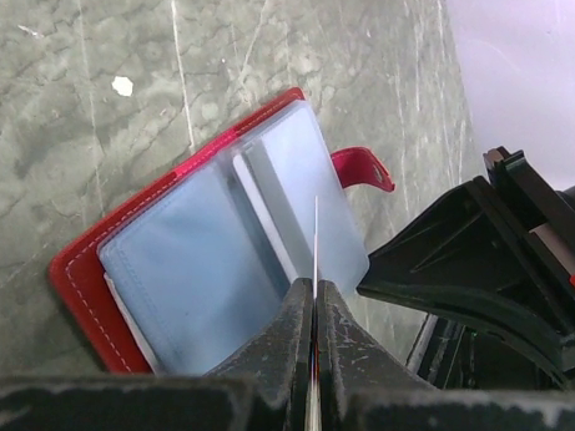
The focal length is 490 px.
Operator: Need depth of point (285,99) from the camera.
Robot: 236 mm, roughly.
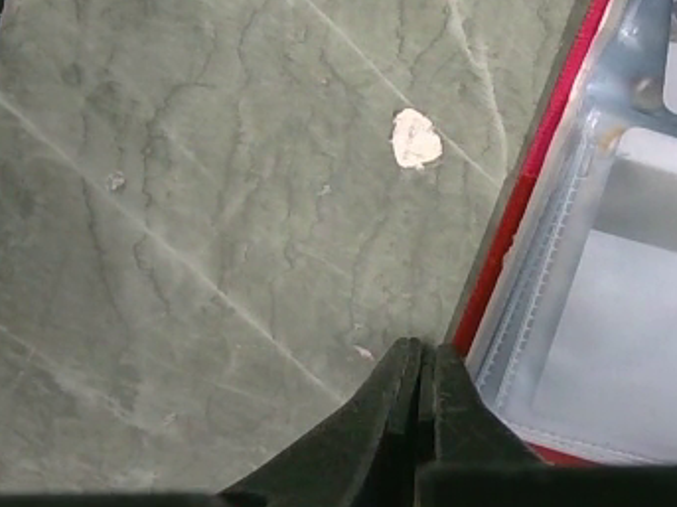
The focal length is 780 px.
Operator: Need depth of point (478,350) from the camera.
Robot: 142 mm, roughly.
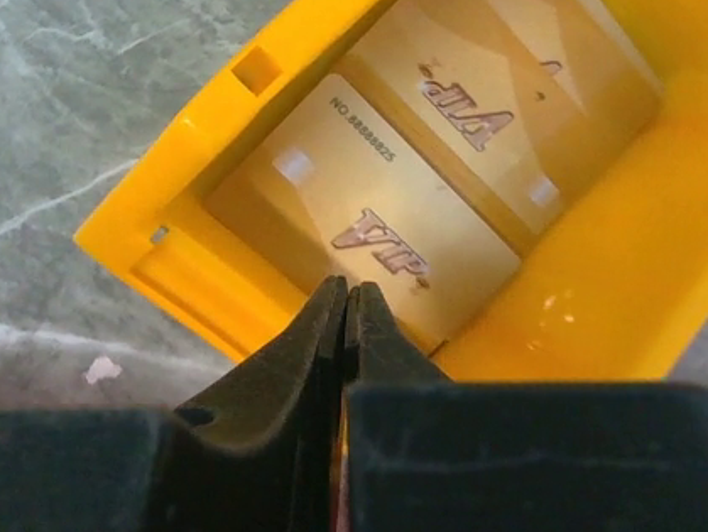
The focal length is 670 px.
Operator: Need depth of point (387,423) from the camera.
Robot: 34 mm, roughly.
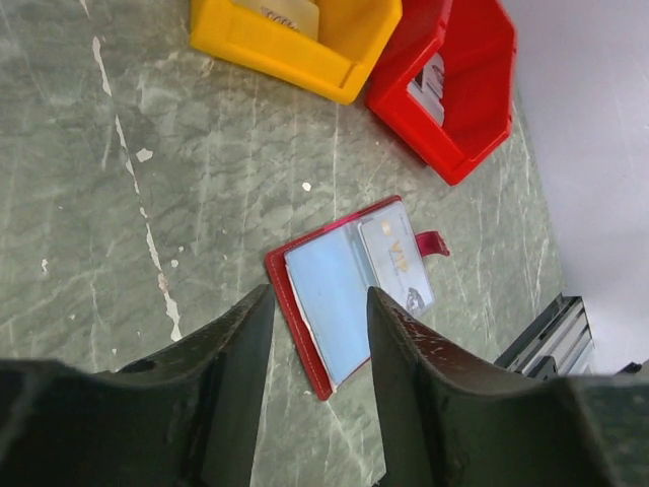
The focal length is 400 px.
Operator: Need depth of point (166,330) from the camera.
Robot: 207 mm, roughly.
